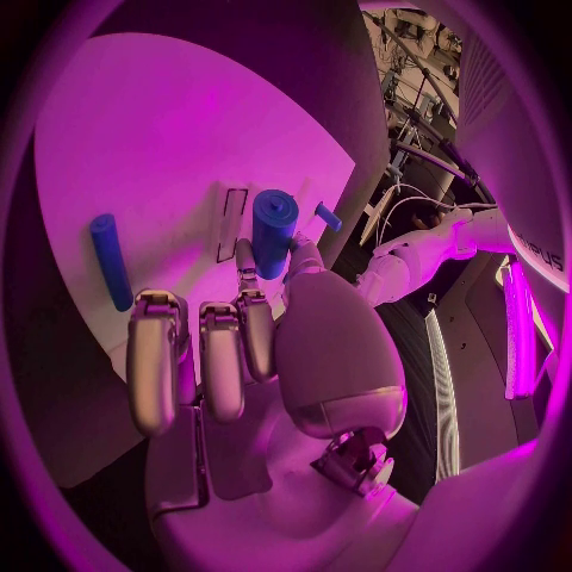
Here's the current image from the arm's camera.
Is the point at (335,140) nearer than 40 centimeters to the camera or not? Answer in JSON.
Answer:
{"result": true}
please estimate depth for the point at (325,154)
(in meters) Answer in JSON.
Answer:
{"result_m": 0.180}
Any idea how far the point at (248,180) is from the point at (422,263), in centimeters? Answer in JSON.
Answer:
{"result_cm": 42.1}
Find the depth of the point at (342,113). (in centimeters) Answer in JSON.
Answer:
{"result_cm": 15.2}
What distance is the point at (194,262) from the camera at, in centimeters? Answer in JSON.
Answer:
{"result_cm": 12.8}
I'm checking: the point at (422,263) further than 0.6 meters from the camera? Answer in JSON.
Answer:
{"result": false}
